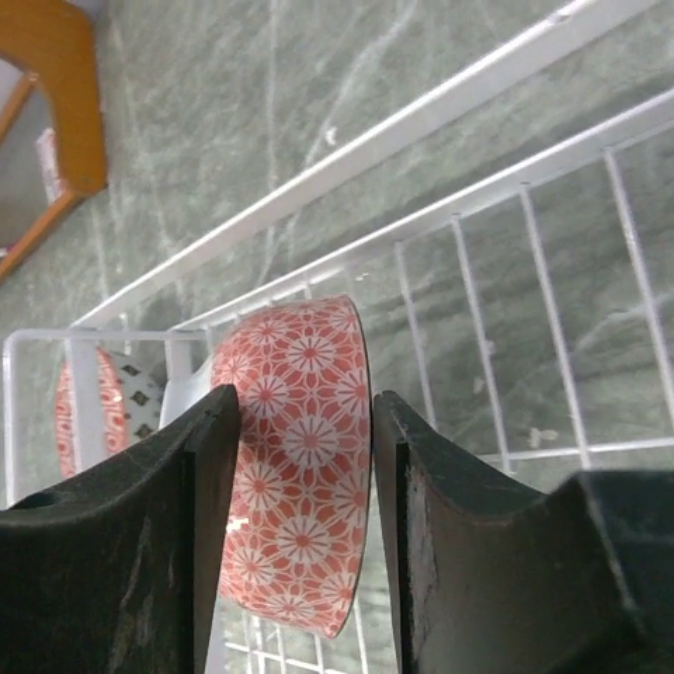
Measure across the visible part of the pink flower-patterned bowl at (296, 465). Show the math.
True span: about 9.1 cm
Edges: (287, 306), (300, 627)
Span in pixels = sqrt((300 - 287)^2 + (627 - 306)^2) = 321 px
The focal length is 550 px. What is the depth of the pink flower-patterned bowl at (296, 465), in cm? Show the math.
Depth = focal length * true span / span in pixels = 550 * 9.1 / 321 = 15.6 cm
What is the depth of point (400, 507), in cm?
8.5
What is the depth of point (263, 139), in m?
0.342
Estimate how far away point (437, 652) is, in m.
0.073
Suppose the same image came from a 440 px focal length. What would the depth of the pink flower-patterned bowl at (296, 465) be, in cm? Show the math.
Depth = focal length * true span / span in pixels = 440 * 9.1 / 321 = 12.5 cm
